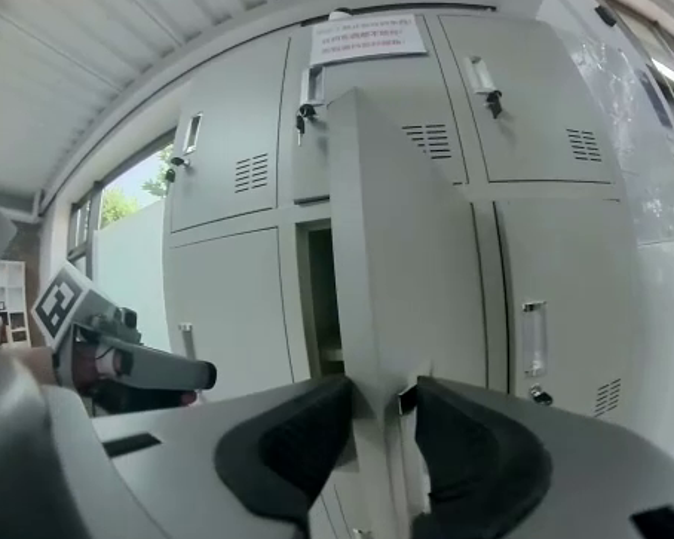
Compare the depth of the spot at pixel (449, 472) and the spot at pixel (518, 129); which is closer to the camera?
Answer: The spot at pixel (449, 472) is in front.
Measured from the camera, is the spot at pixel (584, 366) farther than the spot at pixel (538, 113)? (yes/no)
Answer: no
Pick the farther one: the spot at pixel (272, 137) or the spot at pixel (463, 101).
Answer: The spot at pixel (272, 137) is farther.
